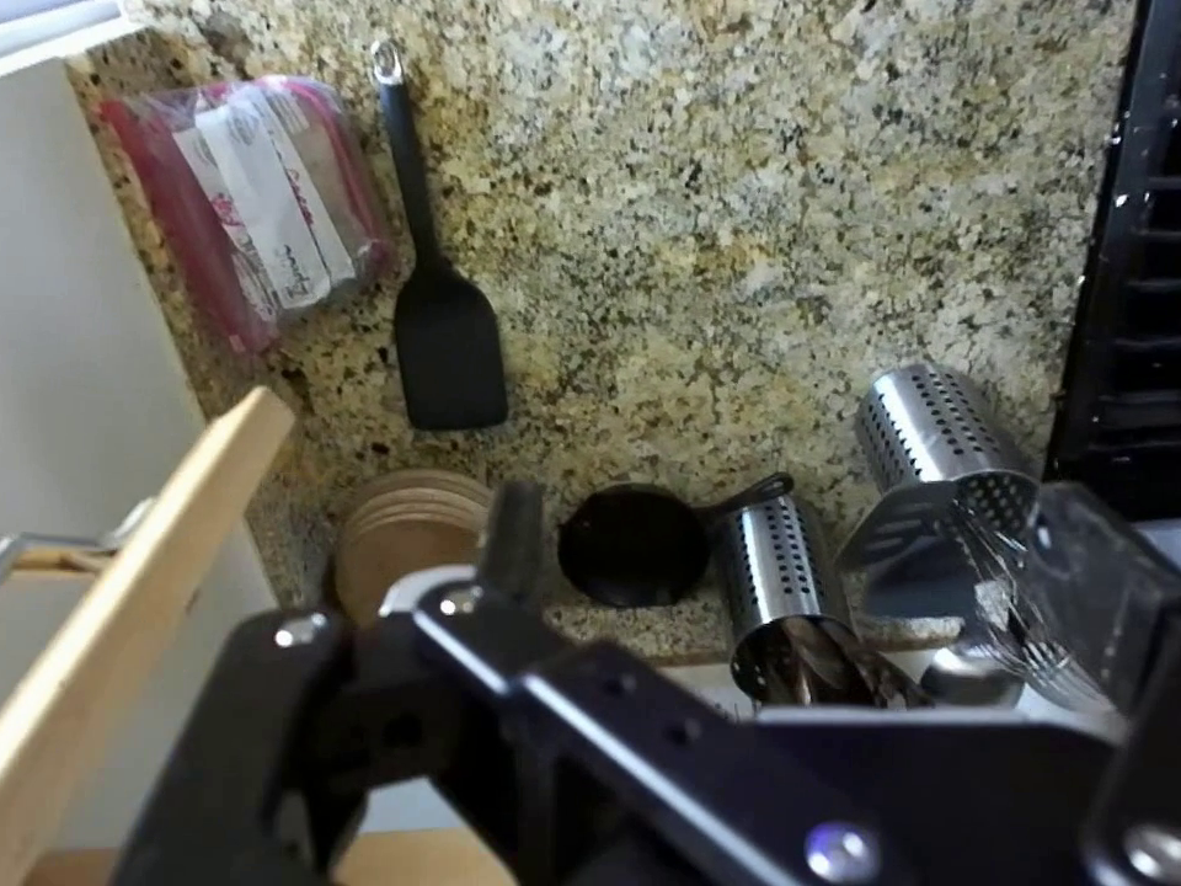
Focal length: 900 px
If x runs from the photo's left edge rightward, is the handle @ (384, 51)'s x minus the black utensil @ (630, 539)'s x negative?
A: yes
B: no
=> A
Because of the handle @ (384, 51), which side of the frame is the safe lane, left or right?
A: left
B: right
=> B
